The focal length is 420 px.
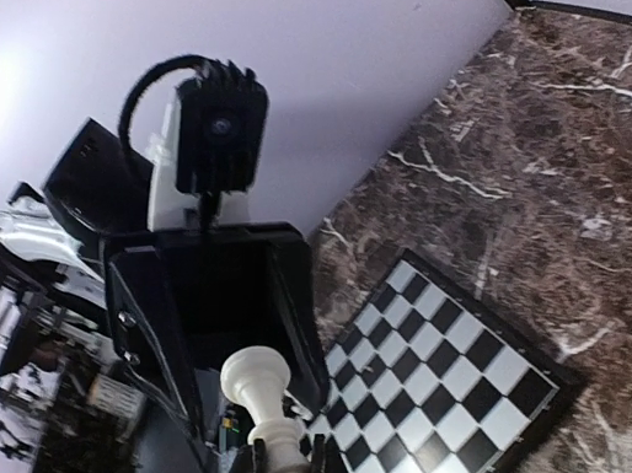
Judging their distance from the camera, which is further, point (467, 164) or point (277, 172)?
point (277, 172)

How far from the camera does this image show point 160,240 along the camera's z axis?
0.606ft

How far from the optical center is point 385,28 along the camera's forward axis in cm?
63.8

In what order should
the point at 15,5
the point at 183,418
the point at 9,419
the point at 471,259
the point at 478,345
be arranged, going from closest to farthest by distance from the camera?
the point at 183,418 → the point at 478,345 → the point at 471,259 → the point at 15,5 → the point at 9,419

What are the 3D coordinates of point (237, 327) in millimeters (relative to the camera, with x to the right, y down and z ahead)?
(-39, 46, 208)

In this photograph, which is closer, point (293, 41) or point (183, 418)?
point (183, 418)

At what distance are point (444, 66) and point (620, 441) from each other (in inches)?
25.20

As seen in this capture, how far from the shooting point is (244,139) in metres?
0.17

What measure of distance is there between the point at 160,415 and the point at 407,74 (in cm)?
86.6

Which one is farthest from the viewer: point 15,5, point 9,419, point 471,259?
point 9,419

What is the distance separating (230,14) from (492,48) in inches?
16.41

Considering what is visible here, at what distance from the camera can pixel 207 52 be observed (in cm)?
61.2

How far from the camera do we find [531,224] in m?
0.39

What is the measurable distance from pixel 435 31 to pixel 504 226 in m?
0.41

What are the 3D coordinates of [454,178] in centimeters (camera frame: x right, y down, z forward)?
(17.8, -7.4, 52.0)

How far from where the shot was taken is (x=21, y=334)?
90.4cm

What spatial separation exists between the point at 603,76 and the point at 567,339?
0.30 metres

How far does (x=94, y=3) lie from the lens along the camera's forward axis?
0.53m

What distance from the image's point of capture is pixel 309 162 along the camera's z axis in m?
0.74

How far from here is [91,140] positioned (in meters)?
0.22

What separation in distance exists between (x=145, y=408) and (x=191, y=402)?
0.95 m

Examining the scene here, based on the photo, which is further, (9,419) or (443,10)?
(9,419)

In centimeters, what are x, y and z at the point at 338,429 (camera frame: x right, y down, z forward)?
(2.7, 20.7, 42.1)
